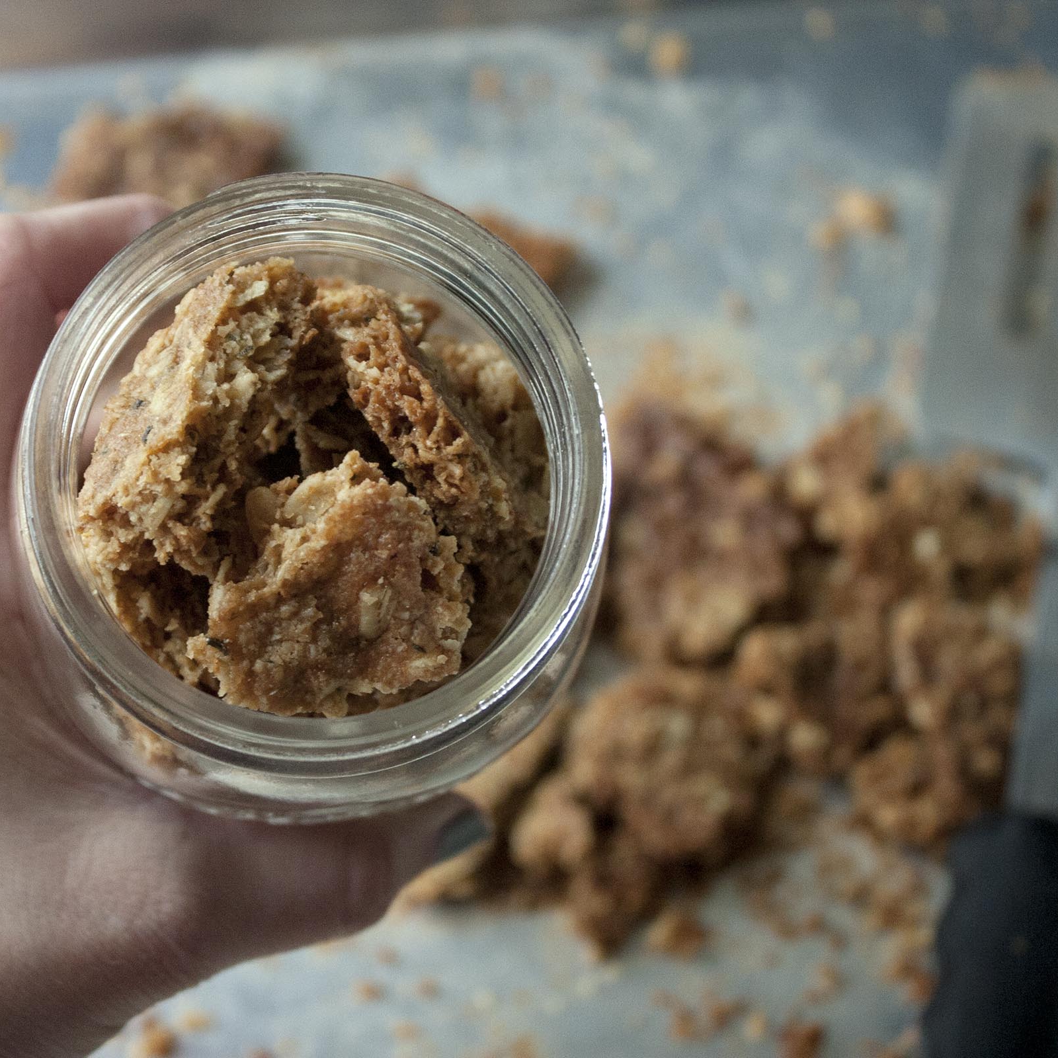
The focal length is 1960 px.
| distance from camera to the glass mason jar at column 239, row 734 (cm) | 27.1 |
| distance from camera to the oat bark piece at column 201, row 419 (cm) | 27.2 |
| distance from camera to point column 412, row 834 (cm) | 34.2 |
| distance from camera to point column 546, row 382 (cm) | 29.0 |
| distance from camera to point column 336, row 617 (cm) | 27.3 |
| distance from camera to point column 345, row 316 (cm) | 28.1 |
